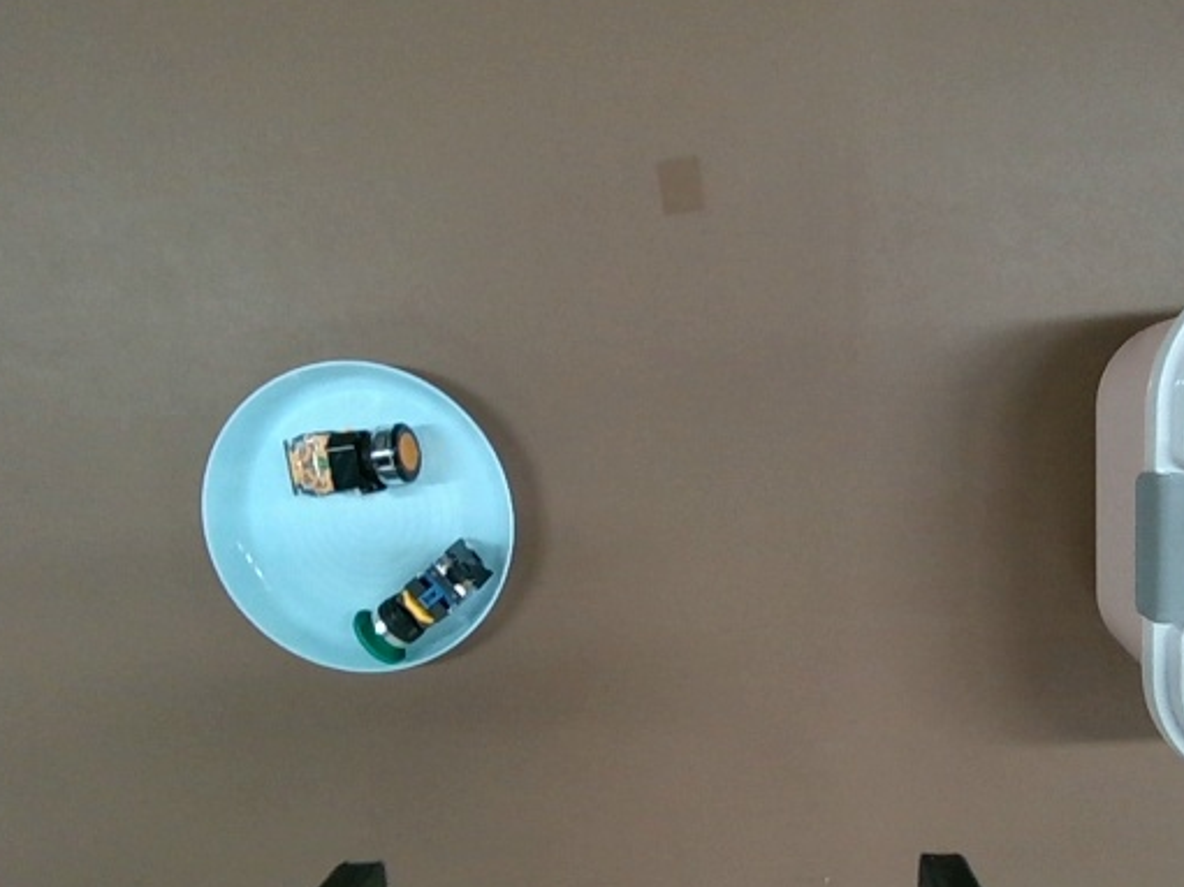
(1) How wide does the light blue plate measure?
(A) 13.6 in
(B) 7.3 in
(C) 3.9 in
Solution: (B)
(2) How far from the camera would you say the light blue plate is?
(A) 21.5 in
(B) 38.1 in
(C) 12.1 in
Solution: (A)
